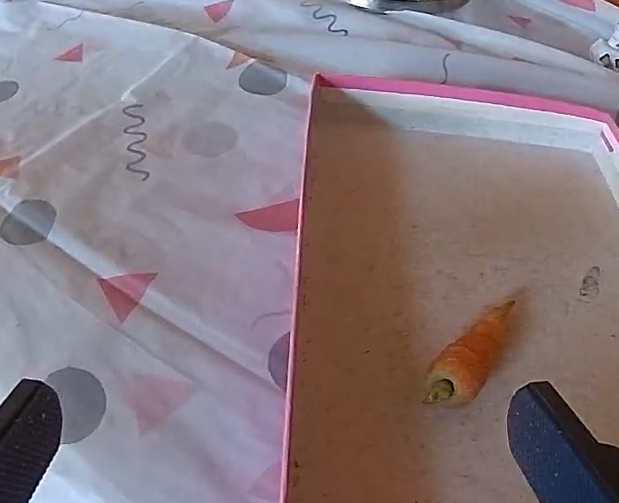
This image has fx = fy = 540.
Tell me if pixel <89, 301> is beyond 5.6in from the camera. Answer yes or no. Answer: Yes
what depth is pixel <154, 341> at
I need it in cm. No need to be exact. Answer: I'd say 21cm.
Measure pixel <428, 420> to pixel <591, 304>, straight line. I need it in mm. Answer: Looks like 105mm.
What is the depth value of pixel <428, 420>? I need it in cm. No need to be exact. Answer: 19cm from the camera.
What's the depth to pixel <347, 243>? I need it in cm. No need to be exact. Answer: 25cm, roughly.
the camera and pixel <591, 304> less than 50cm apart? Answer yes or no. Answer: Yes
